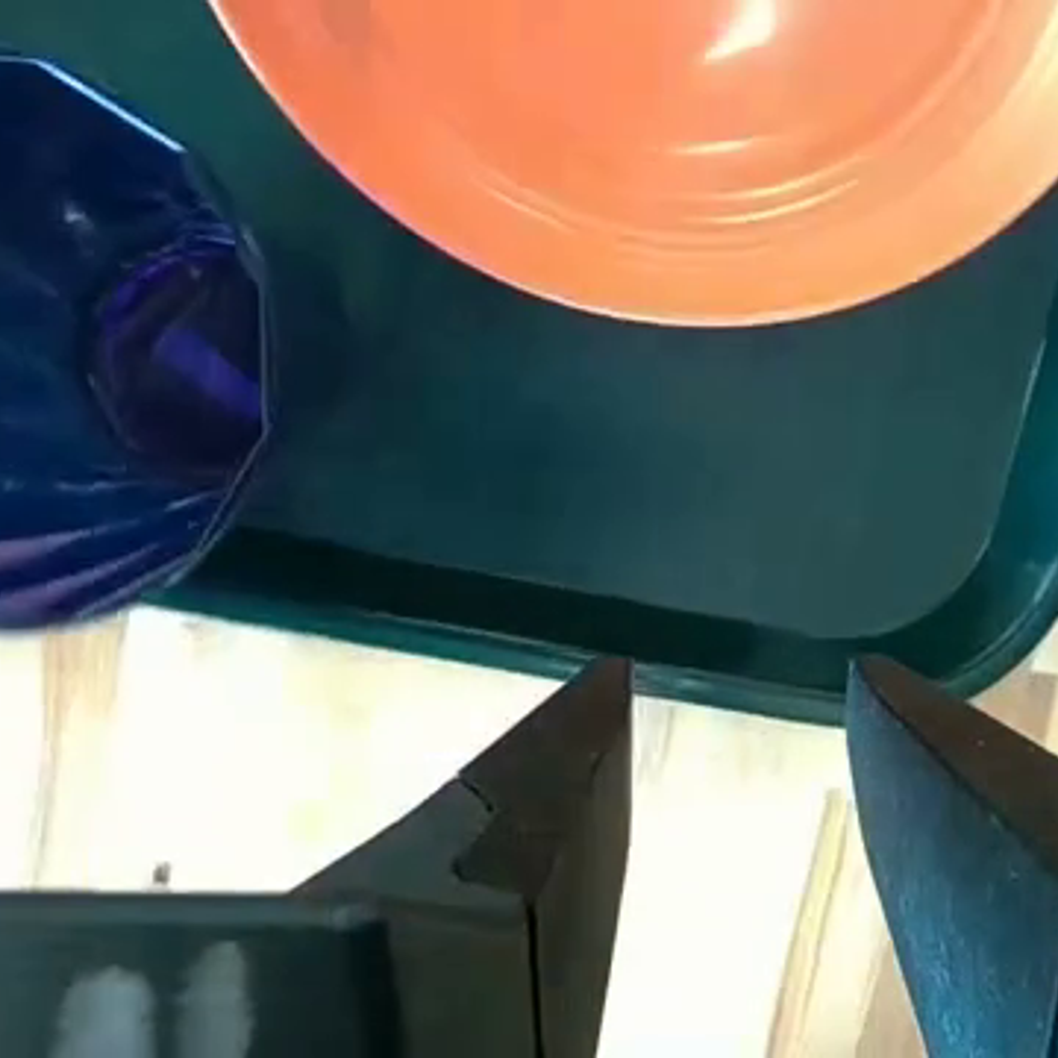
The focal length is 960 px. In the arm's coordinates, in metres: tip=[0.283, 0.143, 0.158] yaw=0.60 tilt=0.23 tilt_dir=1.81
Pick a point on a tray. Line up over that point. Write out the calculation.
Tray: pixel (765, 501)
Spot straight below the gripper: (655, 525)
Gap right in the picture ≈ 0.032 m
Gap up in the picture ≈ 0.006 m
Picture right, in the arm's axes = (cos(yaw), sin(yaw)) = (cos(0.60), sin(0.60)) = (0.825, 0.565)
Picture up, in the arm's axes = (-sin(yaw), cos(yaw)) = (-0.565, 0.825)
Move = gap right × picture right + gap up × picture up = 0.032 × (0.825, 0.565) + 0.006 × (-0.565, 0.825) = (0.023, 0.023) m
Goal = tip + move = (0.283, 0.143) + (0.023, 0.023) = (0.306, 0.166) m
Distance to move = √(0.023² + 0.023²) = 0.033 m
Lined up before the move (within 0.02 m)? 0.033 ≥ 0.02, so no
